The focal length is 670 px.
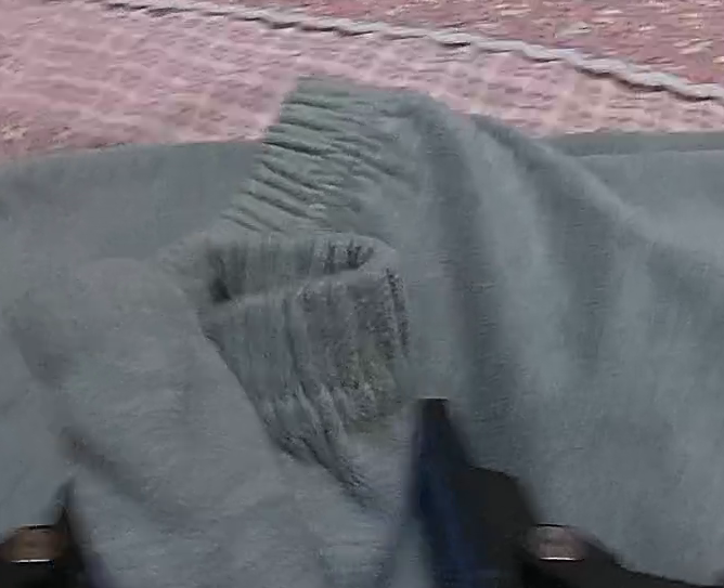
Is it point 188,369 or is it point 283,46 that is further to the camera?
point 283,46

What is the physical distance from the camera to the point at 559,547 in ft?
0.279

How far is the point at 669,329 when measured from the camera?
0.407 ft

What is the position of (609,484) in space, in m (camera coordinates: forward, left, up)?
(0.112, -0.045, -0.034)

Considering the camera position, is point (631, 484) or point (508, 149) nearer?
point (631, 484)

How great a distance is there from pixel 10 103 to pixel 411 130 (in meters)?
0.197

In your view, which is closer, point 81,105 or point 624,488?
point 624,488

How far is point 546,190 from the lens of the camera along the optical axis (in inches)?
5.69

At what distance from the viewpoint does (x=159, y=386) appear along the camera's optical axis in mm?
107

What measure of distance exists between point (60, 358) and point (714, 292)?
12.7 cm

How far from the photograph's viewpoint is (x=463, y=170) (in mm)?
147

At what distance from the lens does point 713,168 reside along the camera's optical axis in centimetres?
14.7

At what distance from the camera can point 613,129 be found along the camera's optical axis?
177 mm

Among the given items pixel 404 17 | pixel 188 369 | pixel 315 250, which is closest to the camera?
pixel 188 369

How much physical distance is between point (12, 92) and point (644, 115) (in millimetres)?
254

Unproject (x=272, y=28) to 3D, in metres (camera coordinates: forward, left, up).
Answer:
(0.240, 0.033, 0.101)

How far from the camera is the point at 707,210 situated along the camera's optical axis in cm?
14.1

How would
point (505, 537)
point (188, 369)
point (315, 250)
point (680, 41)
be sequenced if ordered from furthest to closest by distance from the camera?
point (680, 41) → point (315, 250) → point (188, 369) → point (505, 537)

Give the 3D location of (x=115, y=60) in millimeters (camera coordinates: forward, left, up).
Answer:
(250, 100, 95)

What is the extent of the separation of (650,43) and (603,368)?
0.131 meters

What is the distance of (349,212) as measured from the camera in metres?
0.150

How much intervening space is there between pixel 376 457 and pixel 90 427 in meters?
0.049

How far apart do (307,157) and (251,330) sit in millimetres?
57
